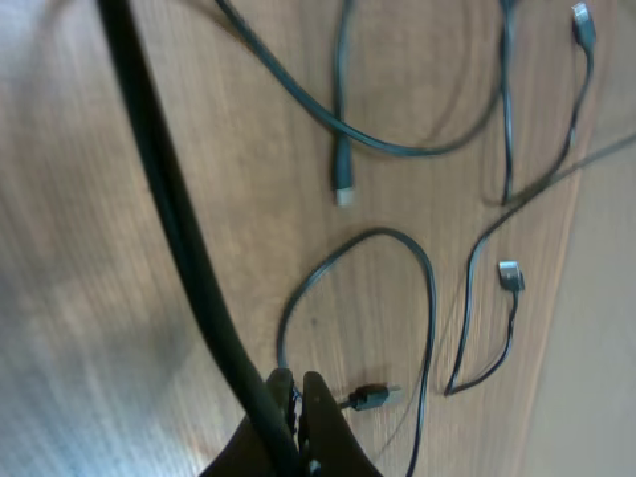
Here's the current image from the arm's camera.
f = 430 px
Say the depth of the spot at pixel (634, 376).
The spot at pixel (634, 376) sits about 379 millimeters away.

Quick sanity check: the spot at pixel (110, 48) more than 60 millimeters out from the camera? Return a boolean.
True

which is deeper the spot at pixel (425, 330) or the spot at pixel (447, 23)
the spot at pixel (425, 330)

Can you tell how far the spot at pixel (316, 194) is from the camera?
Roughly 187 millimeters from the viewpoint.

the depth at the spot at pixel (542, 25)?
262 millimeters or so.

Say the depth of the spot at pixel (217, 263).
165 millimeters, roughly.

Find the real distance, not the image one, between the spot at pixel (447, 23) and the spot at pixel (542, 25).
That's roughly 94 millimeters.

